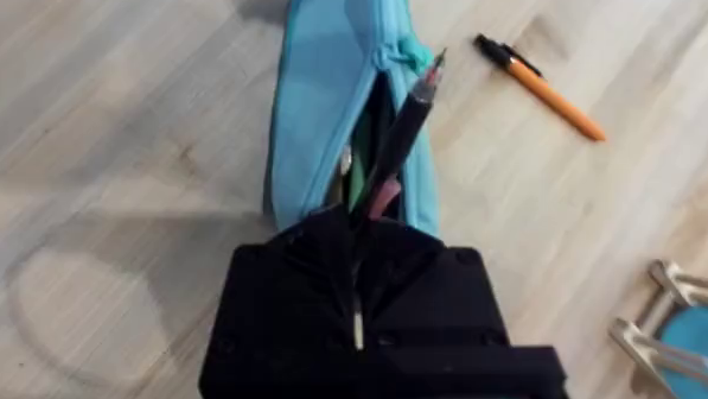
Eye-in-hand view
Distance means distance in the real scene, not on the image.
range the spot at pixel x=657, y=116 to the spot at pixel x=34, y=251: 19.5 inches
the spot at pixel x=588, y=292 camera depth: 14.8 inches
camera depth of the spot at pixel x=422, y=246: 6.6 inches
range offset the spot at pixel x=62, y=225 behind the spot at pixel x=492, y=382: 5.7 inches
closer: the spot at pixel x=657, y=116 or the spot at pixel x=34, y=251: the spot at pixel x=34, y=251
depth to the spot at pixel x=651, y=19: 15.4 inches
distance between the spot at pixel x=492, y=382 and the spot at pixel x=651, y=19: 16.6 inches
